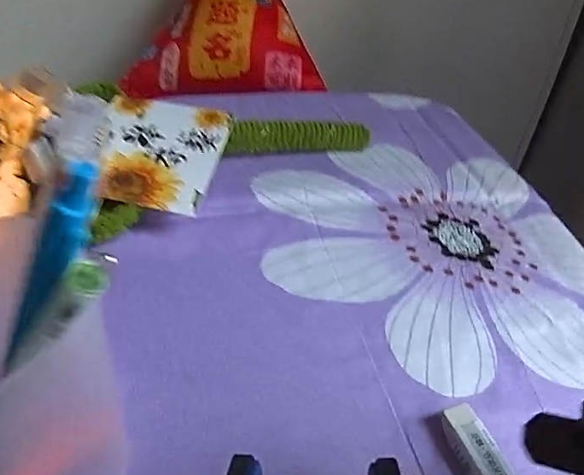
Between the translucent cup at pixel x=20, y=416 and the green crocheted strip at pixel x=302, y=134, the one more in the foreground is the translucent cup.
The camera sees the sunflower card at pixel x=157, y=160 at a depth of twelve inches.
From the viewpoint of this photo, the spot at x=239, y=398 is nine inches away.
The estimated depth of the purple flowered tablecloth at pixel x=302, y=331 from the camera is ten inches.
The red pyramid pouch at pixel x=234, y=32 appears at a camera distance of nineteen inches.
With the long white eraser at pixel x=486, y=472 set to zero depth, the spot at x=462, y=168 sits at nine inches.
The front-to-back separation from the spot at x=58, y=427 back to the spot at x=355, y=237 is seven inches.
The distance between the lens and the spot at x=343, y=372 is ten inches.
